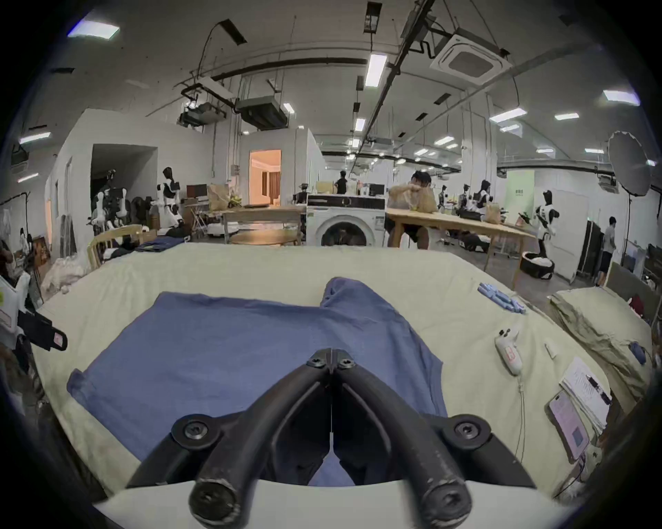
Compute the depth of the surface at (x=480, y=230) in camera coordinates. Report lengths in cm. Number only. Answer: 134
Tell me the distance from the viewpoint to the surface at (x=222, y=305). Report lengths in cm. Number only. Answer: 42
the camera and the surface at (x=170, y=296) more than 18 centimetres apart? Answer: Yes.
